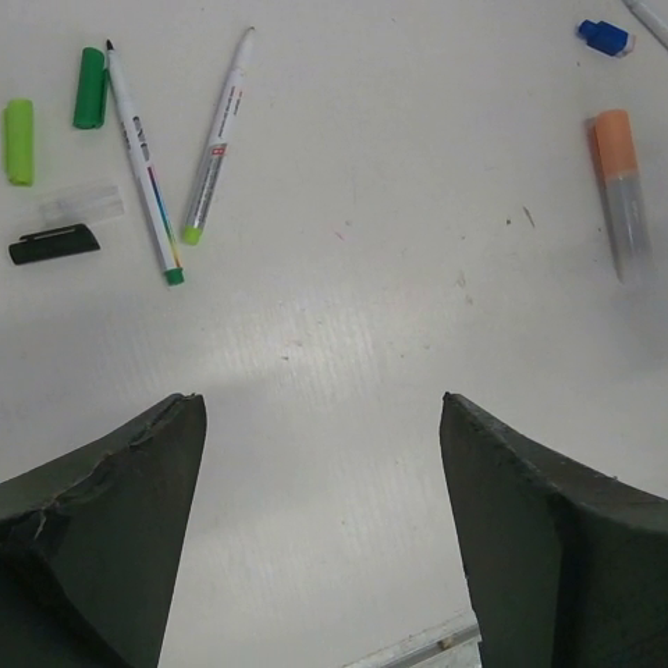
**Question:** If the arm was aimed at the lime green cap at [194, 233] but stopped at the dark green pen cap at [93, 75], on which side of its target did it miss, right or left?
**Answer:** Left.

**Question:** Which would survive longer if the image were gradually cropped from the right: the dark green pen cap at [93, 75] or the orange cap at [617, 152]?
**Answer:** The dark green pen cap.

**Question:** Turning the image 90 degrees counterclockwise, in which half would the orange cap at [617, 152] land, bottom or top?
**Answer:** Top.

